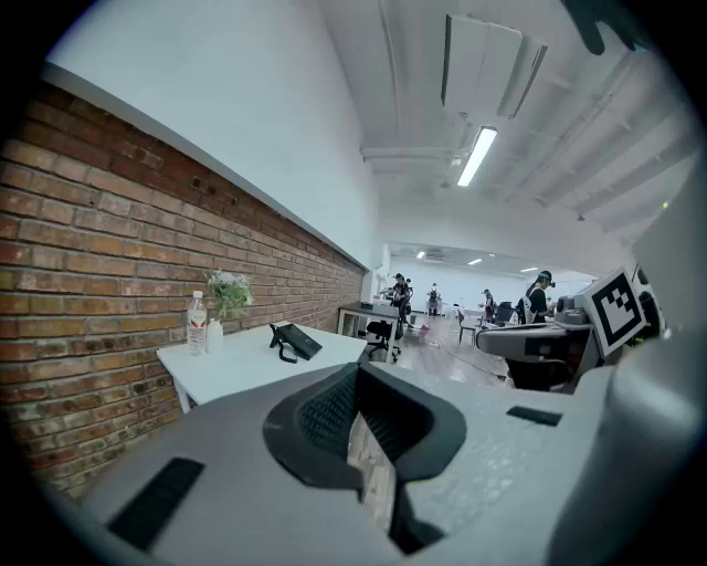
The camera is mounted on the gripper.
The real-world distance between the surface at <436, 196> and the telephone at pixel <293, 343> is approximately 3.9 metres.
Out of the telephone at pixel <293, 343> and the surface at <420, 252>, the one further from the camera is the surface at <420, 252>.
As for the surface at <238, 221> and the surface at <253, 182>, the farther away is the surface at <238, 221>.
Depth-wise, the surface at <456, 268> exceeds the surface at <455, 168> by 2.7 metres.
As the crow flies, the surface at <238, 221> to the surface at <453, 210> is 3.8 metres.
The direct distance between the surface at <455, 168> and the surface at <420, 252> works out to 3.0 metres.
From the surface at <456, 268> to the surface at <253, 182> it is 5.5 metres.
The z-distance from the camera to the surface at <453, 210> is 3.1 metres.
